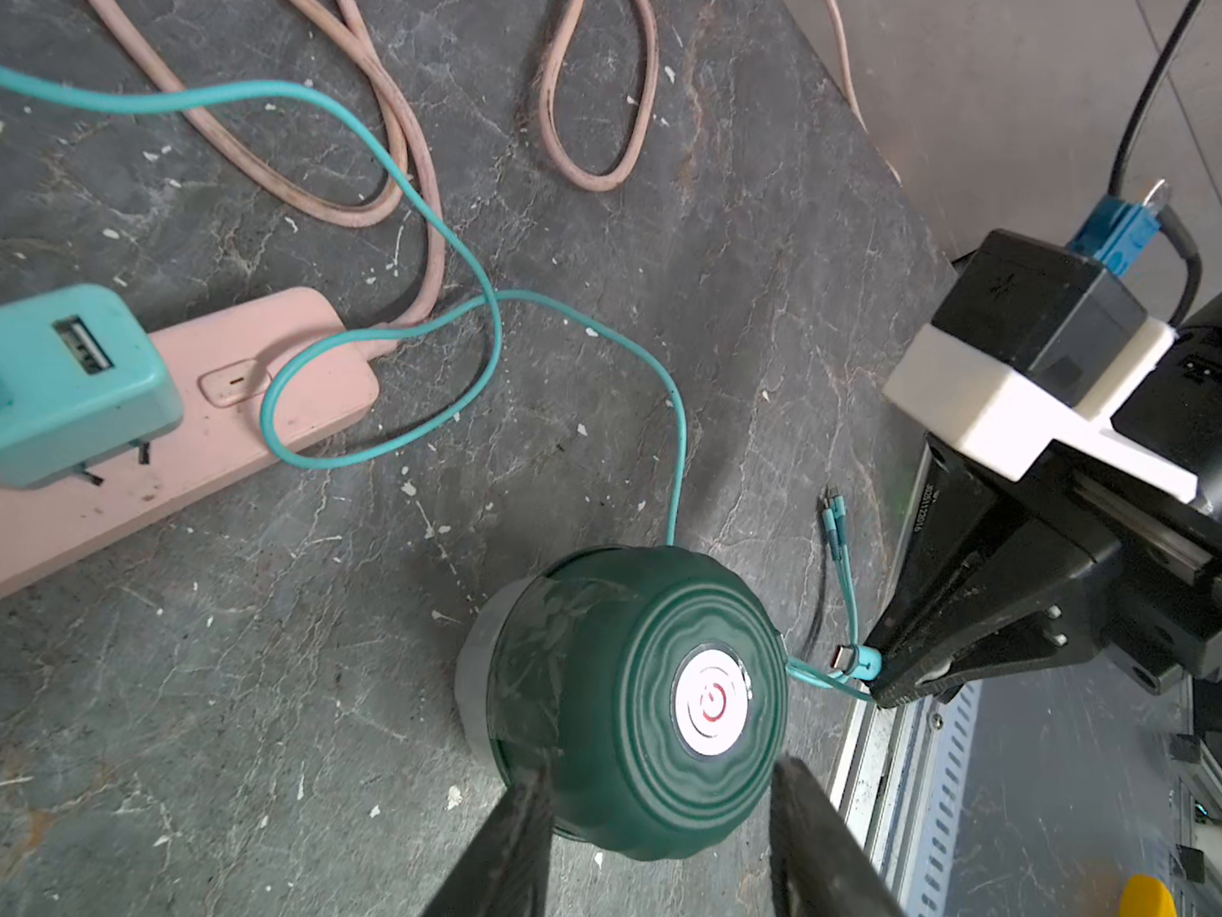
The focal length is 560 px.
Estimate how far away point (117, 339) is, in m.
0.129
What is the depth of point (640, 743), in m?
0.141
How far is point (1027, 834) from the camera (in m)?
0.438
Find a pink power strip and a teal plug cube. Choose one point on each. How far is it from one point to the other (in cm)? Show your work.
Pink power strip: at (118, 488), depth ≈ 15.7 cm
Teal plug cube: at (30, 384), depth ≈ 12.0 cm
Gap across the image ≈ 2.7 cm
Depth gap = 15.7 − 12.0 = 3.7 cm
Distance = √(gap across the image² + depth gap²) = √(2.7² + 3.7²) = 4.6 cm
